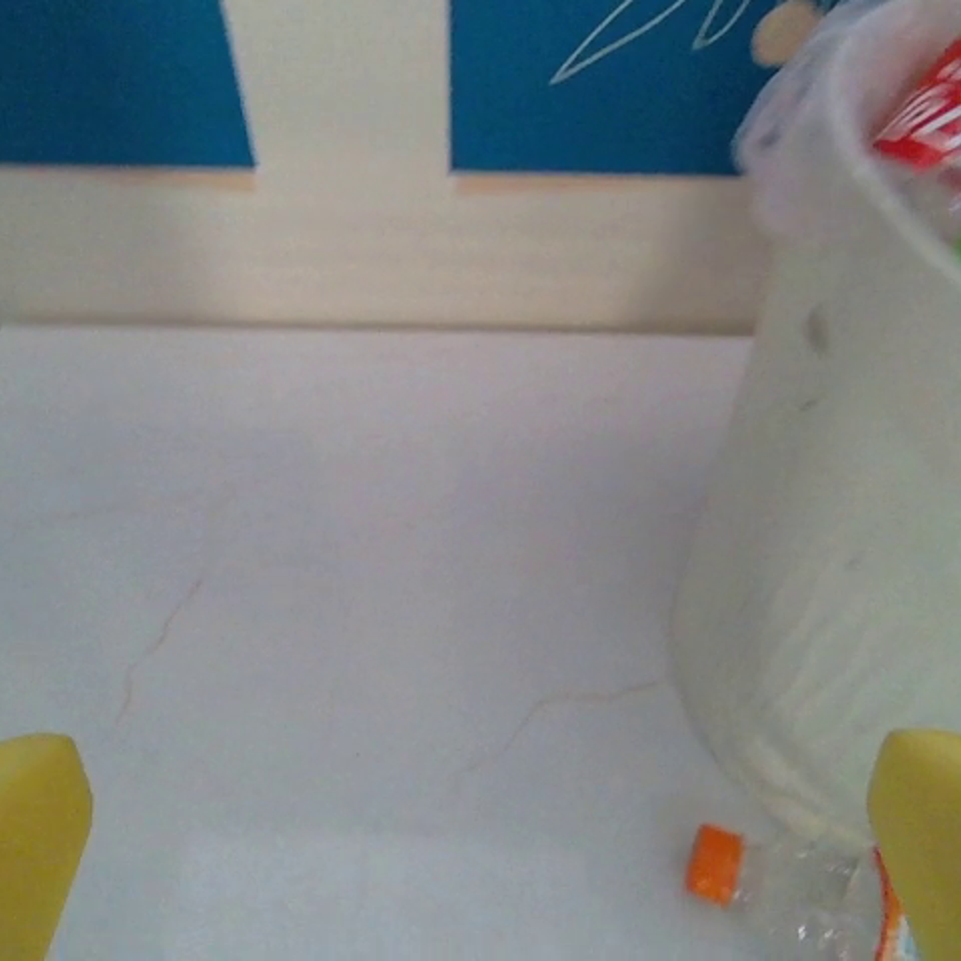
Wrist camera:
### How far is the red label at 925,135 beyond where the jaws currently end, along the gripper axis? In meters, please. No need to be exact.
0.22 m

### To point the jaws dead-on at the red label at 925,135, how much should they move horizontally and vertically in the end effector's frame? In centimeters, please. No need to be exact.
Right by 15 cm / up by 6 cm

